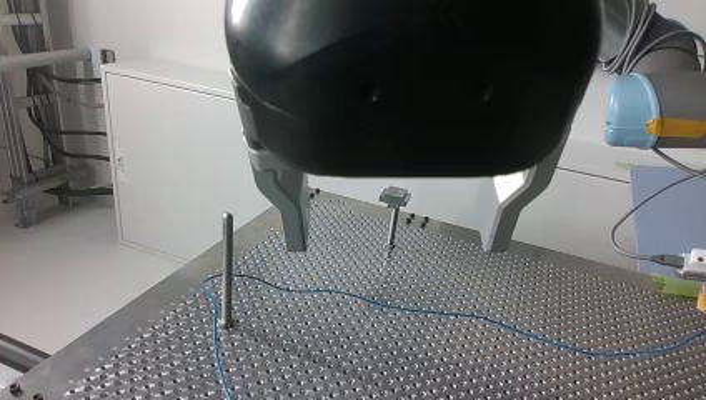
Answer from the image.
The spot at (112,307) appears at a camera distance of 169.3 cm.
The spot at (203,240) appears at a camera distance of 190.2 cm.
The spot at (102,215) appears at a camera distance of 223.3 cm.
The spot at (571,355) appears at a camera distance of 67.5 cm.
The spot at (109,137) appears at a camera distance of 187.5 cm.
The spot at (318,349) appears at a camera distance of 62.8 cm.
